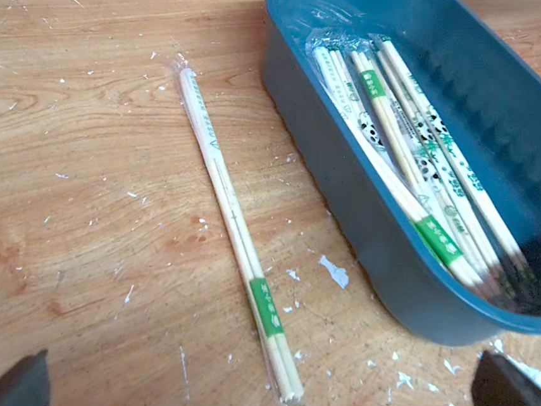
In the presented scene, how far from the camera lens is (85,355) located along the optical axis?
0.197 m

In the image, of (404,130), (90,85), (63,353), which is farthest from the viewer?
(404,130)

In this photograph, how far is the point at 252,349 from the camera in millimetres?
217

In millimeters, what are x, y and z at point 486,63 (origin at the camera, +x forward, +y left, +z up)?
(306, -157, 97)

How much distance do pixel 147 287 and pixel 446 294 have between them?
0.138m

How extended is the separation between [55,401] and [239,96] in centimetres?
19.7

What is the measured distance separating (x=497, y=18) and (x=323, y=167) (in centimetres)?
32.4

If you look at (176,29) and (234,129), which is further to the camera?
(176,29)

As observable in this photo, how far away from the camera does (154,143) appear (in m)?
0.259

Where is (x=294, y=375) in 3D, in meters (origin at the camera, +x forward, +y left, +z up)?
(0.211, -0.011, -0.073)

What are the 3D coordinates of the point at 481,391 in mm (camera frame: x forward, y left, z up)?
(96, -43, -35)

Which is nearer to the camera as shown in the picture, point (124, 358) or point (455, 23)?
point (124, 358)

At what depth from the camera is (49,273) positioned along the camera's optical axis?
0.209 m

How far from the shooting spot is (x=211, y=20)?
0.333m

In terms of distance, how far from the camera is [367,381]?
223mm

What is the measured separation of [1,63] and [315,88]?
0.672 ft

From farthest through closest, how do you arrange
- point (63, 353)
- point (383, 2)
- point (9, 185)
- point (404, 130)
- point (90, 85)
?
1. point (383, 2)
2. point (404, 130)
3. point (90, 85)
4. point (9, 185)
5. point (63, 353)

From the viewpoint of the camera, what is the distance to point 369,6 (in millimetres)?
329

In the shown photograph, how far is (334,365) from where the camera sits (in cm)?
22.3

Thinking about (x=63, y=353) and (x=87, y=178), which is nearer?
(x=63, y=353)

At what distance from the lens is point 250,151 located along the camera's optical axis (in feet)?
0.903

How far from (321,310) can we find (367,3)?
22.7cm

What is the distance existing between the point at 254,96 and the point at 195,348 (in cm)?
16.5
